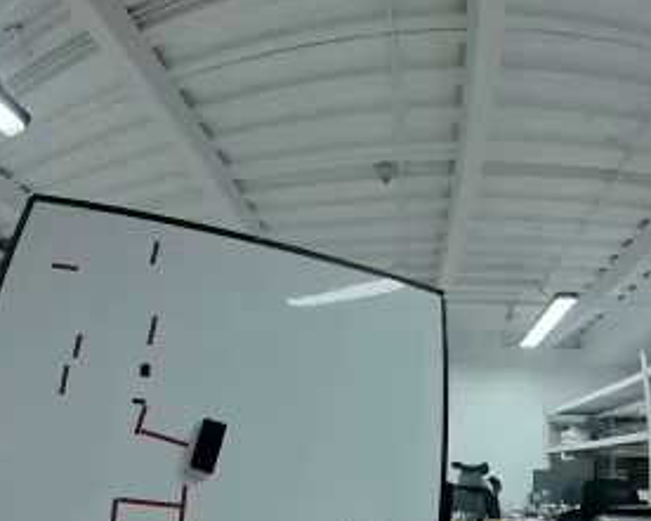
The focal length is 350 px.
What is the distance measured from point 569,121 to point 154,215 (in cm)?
222.7

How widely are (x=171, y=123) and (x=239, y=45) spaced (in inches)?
21.53

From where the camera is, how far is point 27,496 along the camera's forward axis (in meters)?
0.454

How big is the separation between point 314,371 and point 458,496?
2450 millimetres

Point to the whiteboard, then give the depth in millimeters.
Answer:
[303, 401], 791 millimeters

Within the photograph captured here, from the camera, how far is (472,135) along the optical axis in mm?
1910

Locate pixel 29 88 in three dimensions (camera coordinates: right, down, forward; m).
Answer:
(-1.674, -1.151, 1.715)

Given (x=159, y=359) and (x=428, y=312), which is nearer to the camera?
(x=159, y=359)

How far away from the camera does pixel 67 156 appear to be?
7.358 ft

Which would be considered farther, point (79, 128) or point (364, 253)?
point (364, 253)

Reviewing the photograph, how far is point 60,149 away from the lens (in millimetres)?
2179

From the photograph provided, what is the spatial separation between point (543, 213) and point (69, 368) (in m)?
3.049

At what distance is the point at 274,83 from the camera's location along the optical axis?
191.0 cm

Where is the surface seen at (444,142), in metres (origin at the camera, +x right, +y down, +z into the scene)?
(0.718, -0.731, 2.205)

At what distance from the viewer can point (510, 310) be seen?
3513mm

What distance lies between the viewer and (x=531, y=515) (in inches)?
90.64

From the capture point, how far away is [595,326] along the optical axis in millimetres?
4234

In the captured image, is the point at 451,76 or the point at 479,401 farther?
the point at 479,401

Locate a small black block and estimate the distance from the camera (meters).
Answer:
(208, 449), 0.640 meters
